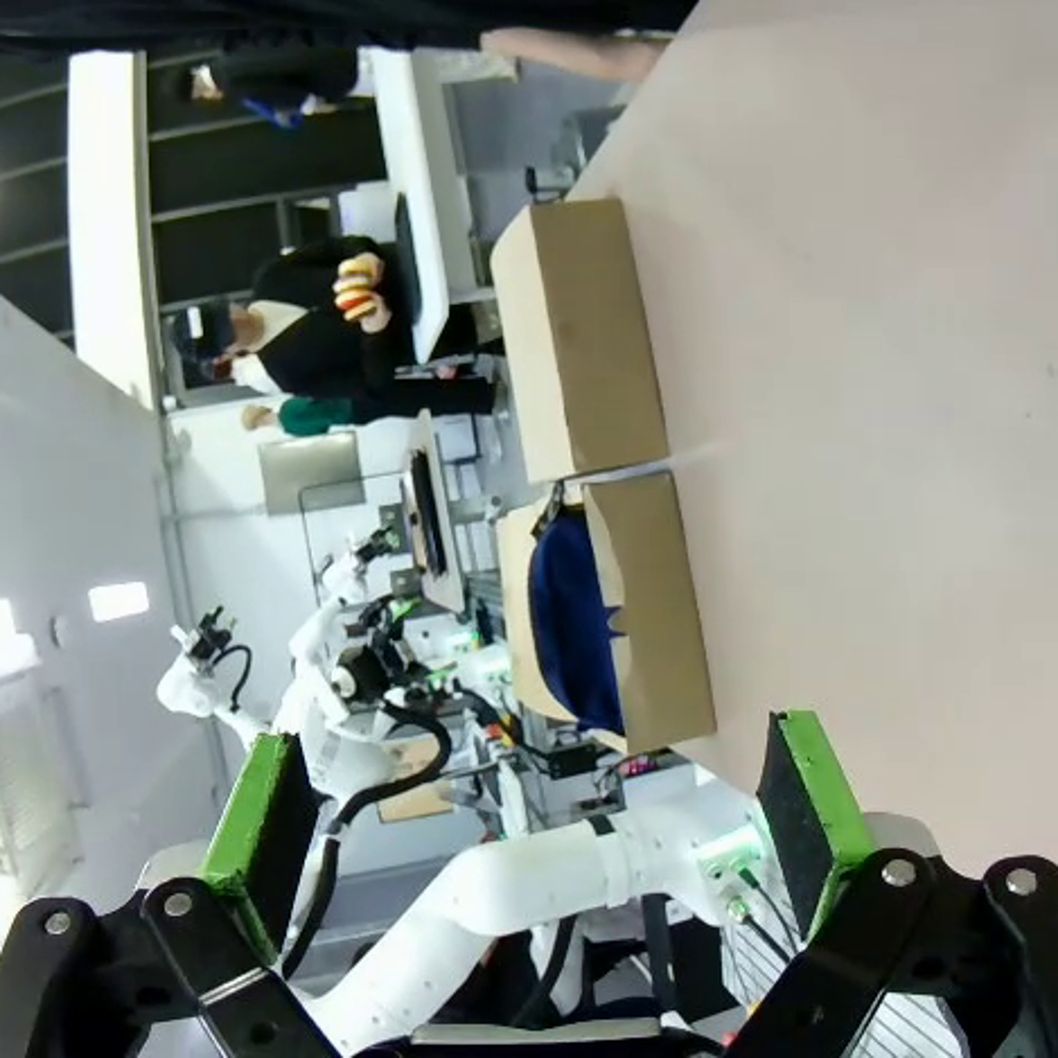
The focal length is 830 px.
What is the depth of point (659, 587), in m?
0.696
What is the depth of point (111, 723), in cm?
373.5
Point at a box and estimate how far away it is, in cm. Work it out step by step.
Position in the image: (562, 262)
Edge pixels: (551, 203), (600, 470)
Span in pixels = √((600 − 551)² + (470 − 203)²) = 271 px
Physical span ≈ 24.0 cm
Distance from the camera = focal length × physical span / span in pixels = 830 × 24.0 / 271 = 73.5 cm
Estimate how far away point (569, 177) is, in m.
2.046
